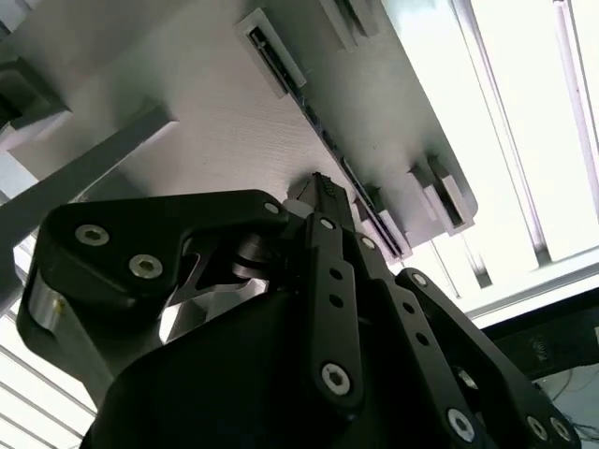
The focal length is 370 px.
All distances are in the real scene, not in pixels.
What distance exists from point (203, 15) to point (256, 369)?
0.162 m

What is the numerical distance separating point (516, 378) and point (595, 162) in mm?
177

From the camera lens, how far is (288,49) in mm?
175

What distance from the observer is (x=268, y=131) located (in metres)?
0.196

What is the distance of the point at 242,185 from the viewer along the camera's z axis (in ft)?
0.695

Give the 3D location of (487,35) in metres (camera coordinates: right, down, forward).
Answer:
(0.090, -0.089, 0.176)

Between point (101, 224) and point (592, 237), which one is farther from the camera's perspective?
point (592, 237)

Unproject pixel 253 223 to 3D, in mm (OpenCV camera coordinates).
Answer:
(-13, 0, 108)

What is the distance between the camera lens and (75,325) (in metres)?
0.073

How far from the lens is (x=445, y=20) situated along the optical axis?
17.3 centimetres

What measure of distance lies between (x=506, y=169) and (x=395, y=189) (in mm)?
65

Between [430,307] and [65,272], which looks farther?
[430,307]

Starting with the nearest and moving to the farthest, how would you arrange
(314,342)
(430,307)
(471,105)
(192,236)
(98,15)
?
(314,342) < (192,236) < (430,307) < (98,15) < (471,105)

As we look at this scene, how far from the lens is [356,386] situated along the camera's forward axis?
0.066 meters

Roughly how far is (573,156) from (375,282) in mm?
173

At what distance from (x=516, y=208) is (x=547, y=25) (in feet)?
0.324

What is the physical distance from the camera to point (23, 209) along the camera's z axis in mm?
99

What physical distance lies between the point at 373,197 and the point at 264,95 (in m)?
0.080

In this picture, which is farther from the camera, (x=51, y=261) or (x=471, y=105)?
(x=471, y=105)

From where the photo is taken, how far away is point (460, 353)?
0.103 metres

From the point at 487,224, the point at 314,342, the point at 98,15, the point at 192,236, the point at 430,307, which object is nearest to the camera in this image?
the point at 314,342

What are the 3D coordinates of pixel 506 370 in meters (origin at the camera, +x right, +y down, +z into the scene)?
(0.053, 0.038, 0.093)

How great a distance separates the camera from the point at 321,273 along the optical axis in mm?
92
